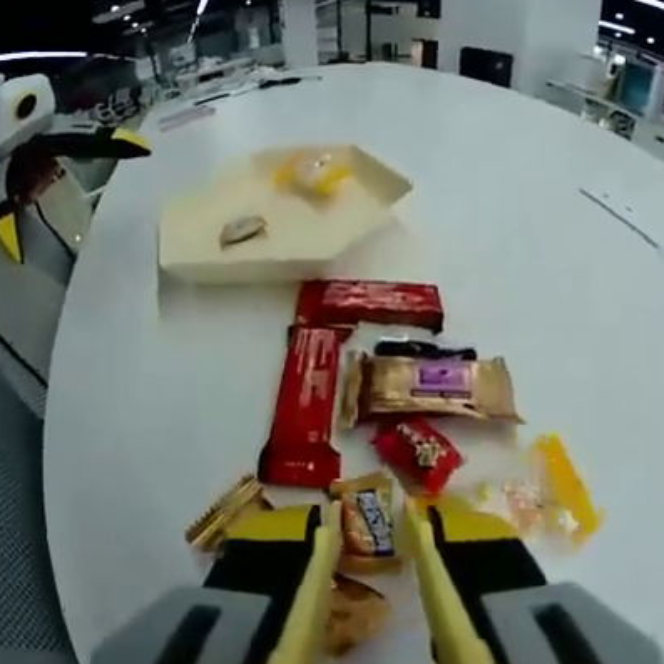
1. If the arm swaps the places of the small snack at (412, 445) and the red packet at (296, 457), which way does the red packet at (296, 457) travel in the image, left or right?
Right
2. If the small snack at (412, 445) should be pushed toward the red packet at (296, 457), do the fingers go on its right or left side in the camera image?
Right
